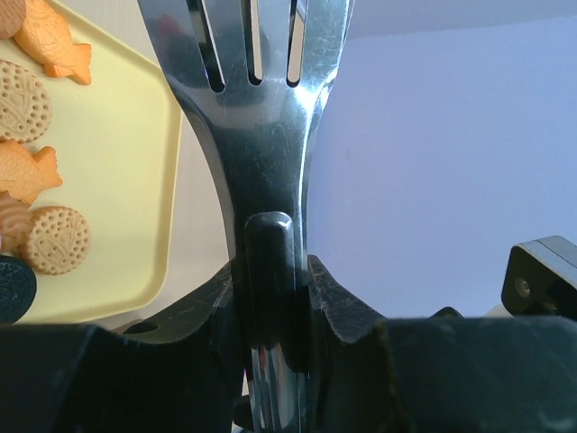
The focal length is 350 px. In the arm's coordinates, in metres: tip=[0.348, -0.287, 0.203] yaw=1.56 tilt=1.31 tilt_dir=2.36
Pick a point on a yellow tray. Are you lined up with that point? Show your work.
Yellow tray: pixel (113, 134)
Where the gripper would land if it went straight down: (19, 237)
Error right in the picture ≈ 0.090 m
Error up in the picture ≈ 0.072 m
Picture right, in the arm's axes = (cos(yaw), sin(yaw)) = (cos(1.56), sin(1.56)) = (0.011, 1.000)
Picture up, in the arm's axes = (-sin(yaw), cos(yaw)) = (-1.000, 0.011)
Move = error right × picture right + error up × picture up = 0.090 × (0.011, 1.000) + 0.072 × (-1.000, 0.011) = (-0.071, 0.091) m
Target = tip + move = (0.348, -0.287) + (-0.071, 0.091) = (0.277, -0.196) m
Length of the move = √((-0.071)² + 0.091²) = 0.115 m
Lined up (within 0.02 m)? 0.115 ≥ 0.02, so no
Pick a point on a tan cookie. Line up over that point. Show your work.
Tan cookie: pixel (24, 99)
Where the gripper would land if it went straight down: (19, 237)
Error right in the picture ≈ 0.015 m
Error up in the picture ≈ 0.085 m
Picture right, in the arm's axes = (cos(yaw), sin(yaw)) = (cos(1.56), sin(1.56)) = (0.011, 1.000)
Picture up, in the arm's axes = (-sin(yaw), cos(yaw)) = (-1.000, 0.011)
Move = error right × picture right + error up × picture up = 0.015 × (0.011, 1.000) + 0.085 × (-1.000, 0.011) = (-0.085, 0.016) m
Target = tip + move = (0.348, -0.287) + (-0.085, 0.016) = (0.263, -0.271) m
Length of the move = √((-0.085)² + 0.016²) = 0.086 m
Lined up before the move (within 0.02 m)? 0.086 ≥ 0.02, so no
